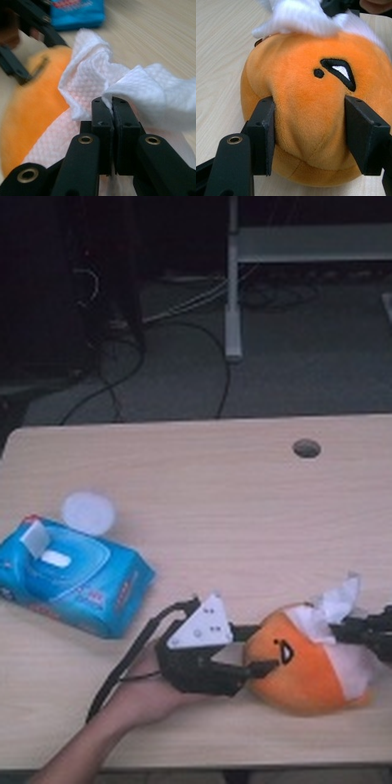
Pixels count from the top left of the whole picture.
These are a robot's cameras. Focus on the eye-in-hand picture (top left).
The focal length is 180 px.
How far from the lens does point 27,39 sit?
0.33 metres

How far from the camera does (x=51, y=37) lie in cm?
17.2

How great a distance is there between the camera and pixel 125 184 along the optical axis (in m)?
0.08

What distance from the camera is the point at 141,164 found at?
0.07 meters

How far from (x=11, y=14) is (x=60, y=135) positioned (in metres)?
0.19

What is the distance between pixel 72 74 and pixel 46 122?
0.122 ft

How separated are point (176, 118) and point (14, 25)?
216mm

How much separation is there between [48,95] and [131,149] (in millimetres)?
66

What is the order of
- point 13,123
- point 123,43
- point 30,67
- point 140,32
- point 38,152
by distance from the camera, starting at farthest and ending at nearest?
point 140,32 > point 123,43 > point 30,67 > point 13,123 > point 38,152

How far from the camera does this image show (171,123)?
0.345 feet

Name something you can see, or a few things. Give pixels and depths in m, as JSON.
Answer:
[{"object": "wipe", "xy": [146, 89], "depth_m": 0.095}]

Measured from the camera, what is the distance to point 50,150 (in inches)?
3.61

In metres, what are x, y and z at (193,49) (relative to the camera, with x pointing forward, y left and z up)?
(0.296, -0.155, 0.080)

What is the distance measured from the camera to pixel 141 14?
37.9cm

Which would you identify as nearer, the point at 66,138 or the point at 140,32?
the point at 66,138

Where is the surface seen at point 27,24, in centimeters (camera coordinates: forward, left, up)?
(20.6, 8.4, 8.8)

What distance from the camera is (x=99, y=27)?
1.138ft

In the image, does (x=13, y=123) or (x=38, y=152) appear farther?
(x=13, y=123)
